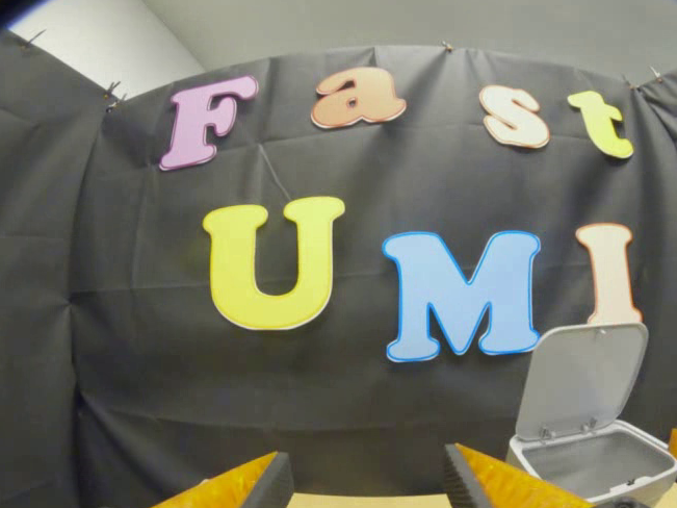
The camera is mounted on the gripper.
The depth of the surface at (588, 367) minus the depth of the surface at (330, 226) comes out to -0.447 metres.
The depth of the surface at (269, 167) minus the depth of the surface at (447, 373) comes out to 0.152 metres.
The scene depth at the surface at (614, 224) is 0.747 metres.
